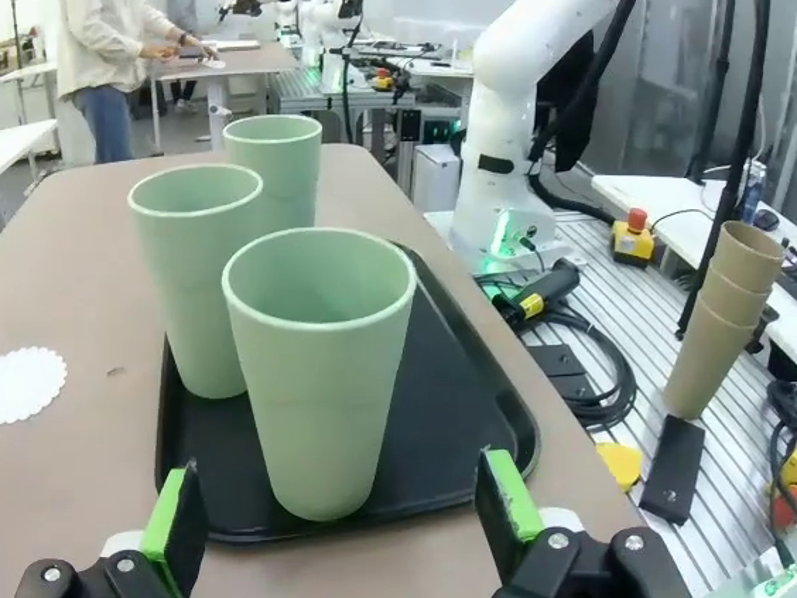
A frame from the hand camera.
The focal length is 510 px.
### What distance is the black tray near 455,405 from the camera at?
Around 38 centimeters.

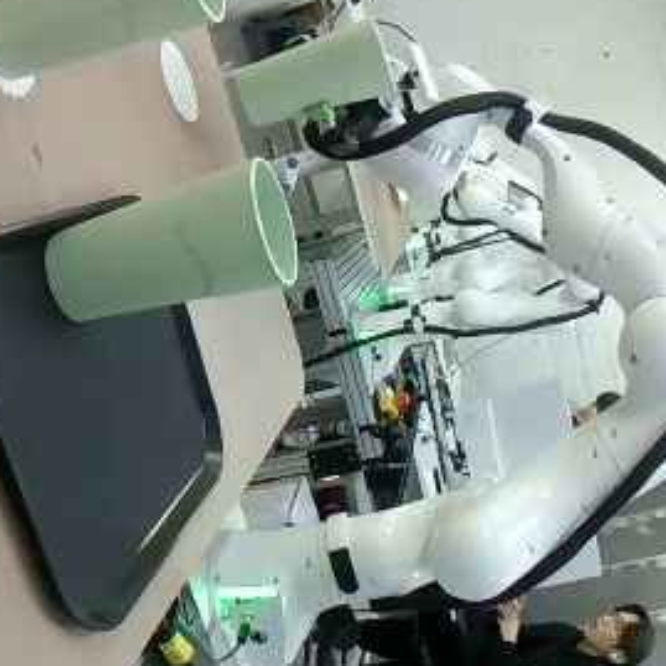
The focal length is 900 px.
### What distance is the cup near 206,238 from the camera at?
Around 55 centimeters.

